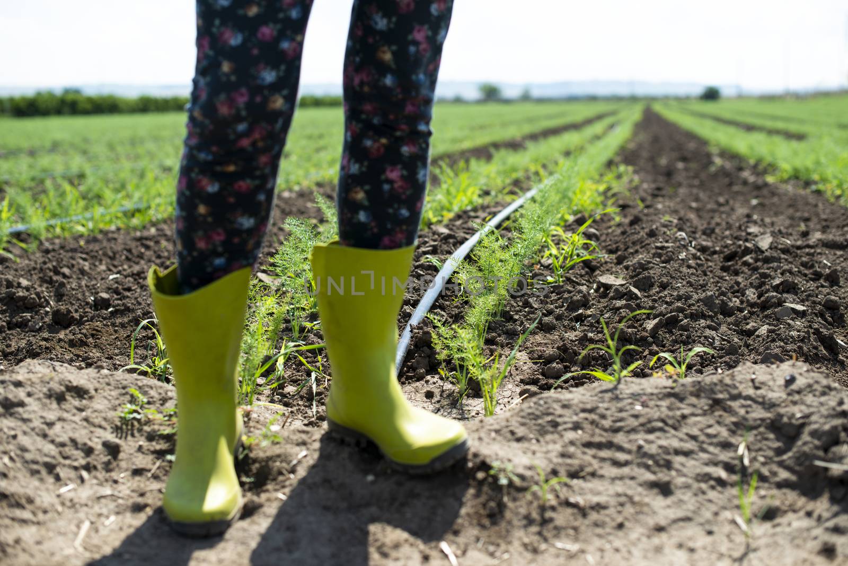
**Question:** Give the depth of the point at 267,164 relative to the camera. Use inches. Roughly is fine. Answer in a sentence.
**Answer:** From the viewpoint of this photo, the point at 267,164 is 47 in away.

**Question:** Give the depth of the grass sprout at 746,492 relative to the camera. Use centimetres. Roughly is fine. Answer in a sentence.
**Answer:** The range from the camera to the grass sprout at 746,492 is 125 cm.

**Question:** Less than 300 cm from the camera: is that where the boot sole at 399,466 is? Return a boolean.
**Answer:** True

